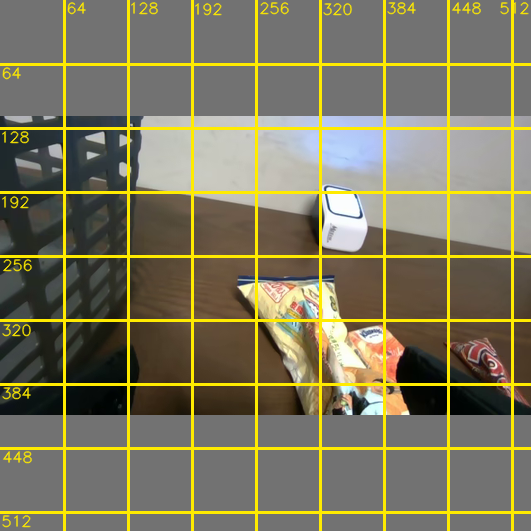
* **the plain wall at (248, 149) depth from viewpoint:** 541 millimetres.
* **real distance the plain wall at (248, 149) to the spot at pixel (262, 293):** 353 millimetres.
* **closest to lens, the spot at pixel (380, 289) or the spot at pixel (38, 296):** The spot at pixel (38, 296).
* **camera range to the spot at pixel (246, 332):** 315 millimetres.
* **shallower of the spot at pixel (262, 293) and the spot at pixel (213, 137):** The spot at pixel (262, 293).
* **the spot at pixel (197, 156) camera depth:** 540 millimetres.
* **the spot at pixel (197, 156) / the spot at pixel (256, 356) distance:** 425 millimetres.
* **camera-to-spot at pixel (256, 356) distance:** 291 millimetres.
